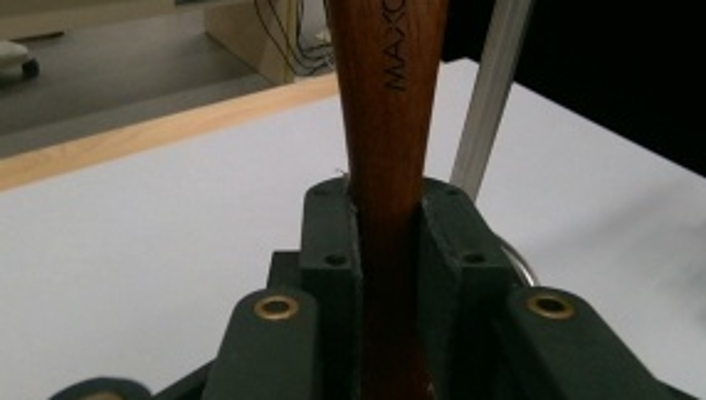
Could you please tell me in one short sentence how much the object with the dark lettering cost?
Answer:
I'm sorry, but I can't tell its price from the photo.
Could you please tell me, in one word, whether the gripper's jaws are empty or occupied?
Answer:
Occupied
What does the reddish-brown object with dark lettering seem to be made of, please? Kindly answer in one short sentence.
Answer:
It seems to be made of wood.
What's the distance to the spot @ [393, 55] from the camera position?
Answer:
Around 8.4 cm.
